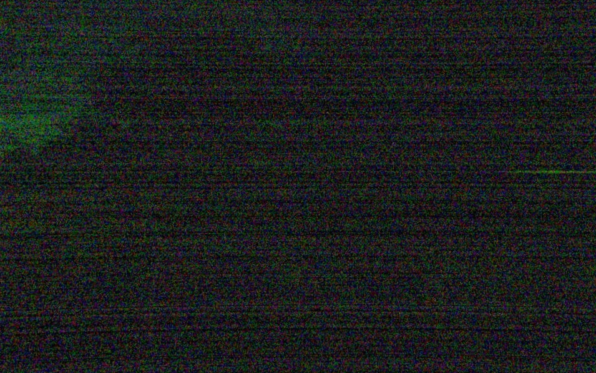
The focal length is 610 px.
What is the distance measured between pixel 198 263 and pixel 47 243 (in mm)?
3481

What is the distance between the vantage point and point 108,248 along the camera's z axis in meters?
10.4

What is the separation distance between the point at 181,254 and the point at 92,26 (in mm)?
16067

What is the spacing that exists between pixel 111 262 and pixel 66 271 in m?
0.81

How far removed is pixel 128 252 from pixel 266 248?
3580 mm

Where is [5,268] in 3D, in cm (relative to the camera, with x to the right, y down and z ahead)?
(-384, 103, 848)

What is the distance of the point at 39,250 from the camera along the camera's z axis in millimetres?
9827

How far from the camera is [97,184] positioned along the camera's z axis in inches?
749

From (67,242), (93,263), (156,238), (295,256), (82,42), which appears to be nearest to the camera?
(295,256)

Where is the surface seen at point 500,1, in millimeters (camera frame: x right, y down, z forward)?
(3256, -2844, 9471)

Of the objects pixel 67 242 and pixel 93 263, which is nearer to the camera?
pixel 93 263

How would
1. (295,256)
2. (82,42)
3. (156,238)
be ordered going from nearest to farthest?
(295,256), (156,238), (82,42)

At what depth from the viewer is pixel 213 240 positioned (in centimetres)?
742

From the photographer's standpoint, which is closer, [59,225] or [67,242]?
[59,225]

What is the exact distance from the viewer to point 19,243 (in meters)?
10.7

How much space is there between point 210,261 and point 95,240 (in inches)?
115

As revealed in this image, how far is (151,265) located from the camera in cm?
865

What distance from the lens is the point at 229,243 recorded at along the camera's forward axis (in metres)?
7.23

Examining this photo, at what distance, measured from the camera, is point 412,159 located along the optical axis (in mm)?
42254

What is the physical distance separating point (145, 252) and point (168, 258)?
110cm

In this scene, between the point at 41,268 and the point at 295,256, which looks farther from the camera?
the point at 41,268

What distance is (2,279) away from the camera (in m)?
7.75

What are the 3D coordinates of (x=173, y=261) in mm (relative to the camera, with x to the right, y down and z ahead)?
(-1635, 934, 8310)
